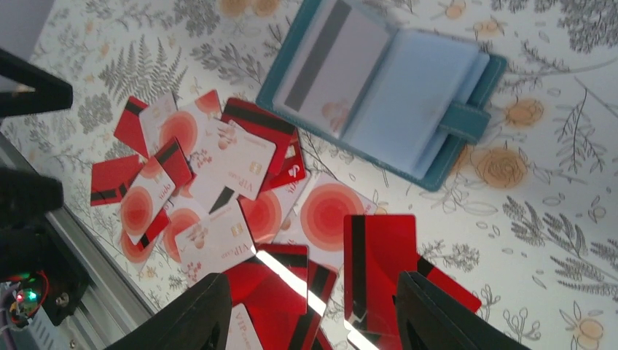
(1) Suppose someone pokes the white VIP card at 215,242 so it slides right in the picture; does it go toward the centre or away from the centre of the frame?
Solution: Toward the centre
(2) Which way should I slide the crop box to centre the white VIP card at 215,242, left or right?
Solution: Left
